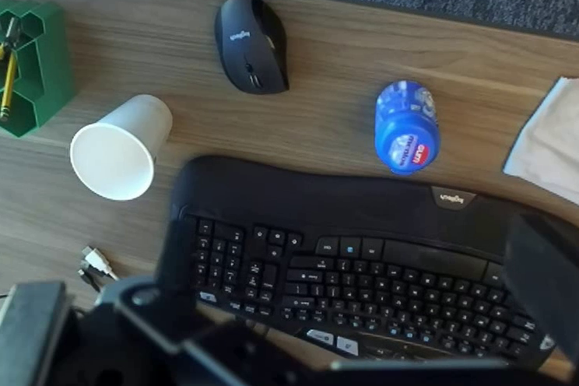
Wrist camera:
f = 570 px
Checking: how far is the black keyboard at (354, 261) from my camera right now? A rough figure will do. Around 63 centimeters
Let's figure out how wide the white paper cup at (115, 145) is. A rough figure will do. Around 11 centimeters
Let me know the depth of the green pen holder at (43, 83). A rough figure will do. Around 60 centimeters
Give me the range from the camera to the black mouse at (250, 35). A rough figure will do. Around 55 centimeters
